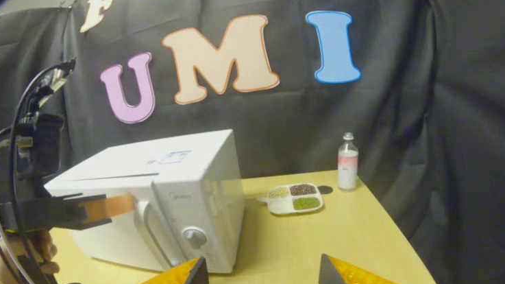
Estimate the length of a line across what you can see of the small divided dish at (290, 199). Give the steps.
Actual span ≈ 15.8 cm
Edge pixels: (266, 202), (320, 195)
Span in the image = √((320 - 266)² + (202 - 195)²) = 54 px
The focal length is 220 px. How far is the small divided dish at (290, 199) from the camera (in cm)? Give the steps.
Distance = focal length · actual span / span in the image = 220 · 15.8 / 54 = 64.4 cm
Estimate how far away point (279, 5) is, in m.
0.501
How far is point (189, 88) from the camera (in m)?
0.659
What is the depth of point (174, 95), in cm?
67.4
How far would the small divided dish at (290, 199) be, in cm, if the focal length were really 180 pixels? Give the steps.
Distance = focal length · actual span / span in the image = 180 · 15.8 / 54 = 52.7 cm
